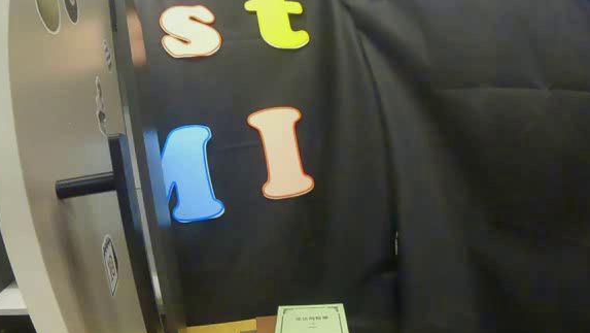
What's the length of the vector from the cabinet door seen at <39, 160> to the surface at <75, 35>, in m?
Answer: 0.15 metres
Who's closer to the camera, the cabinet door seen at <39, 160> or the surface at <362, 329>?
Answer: The cabinet door seen at <39, 160>
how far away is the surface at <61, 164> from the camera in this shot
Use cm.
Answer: 13 centimetres
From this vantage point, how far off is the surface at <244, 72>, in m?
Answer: 1.01 metres
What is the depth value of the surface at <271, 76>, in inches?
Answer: 41 inches
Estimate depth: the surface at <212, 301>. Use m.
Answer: 0.90 metres
